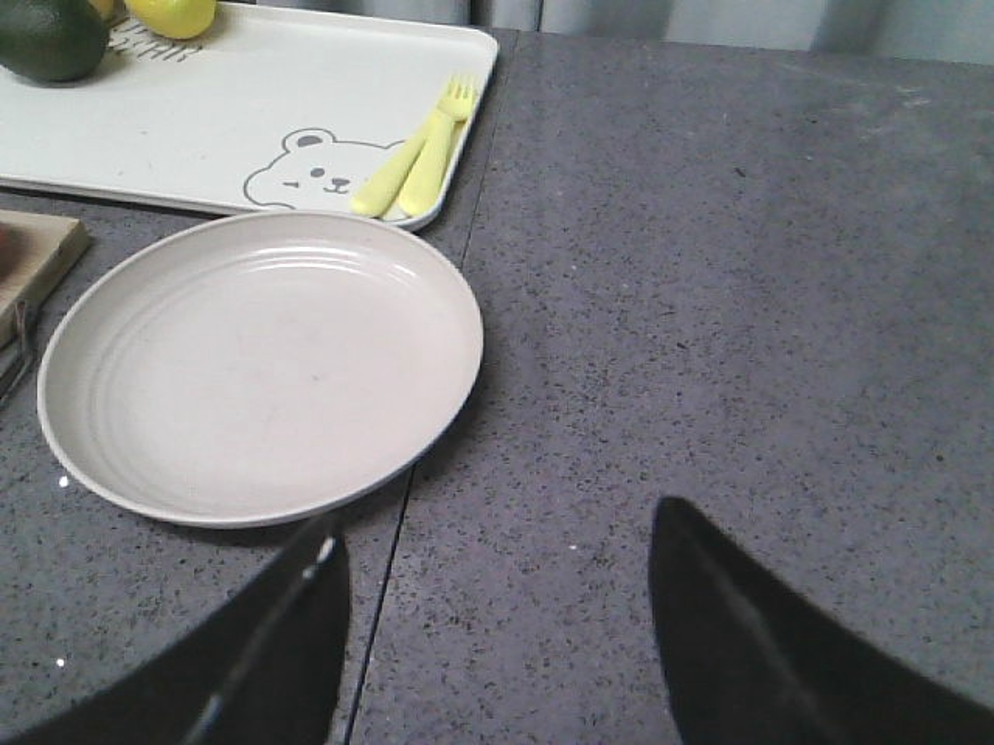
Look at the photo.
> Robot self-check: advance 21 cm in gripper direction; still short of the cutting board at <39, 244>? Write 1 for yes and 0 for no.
1
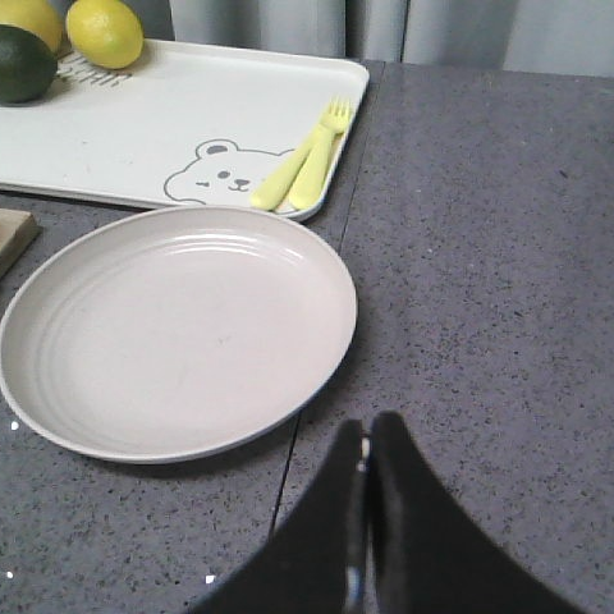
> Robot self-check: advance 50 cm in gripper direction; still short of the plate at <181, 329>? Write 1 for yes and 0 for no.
0
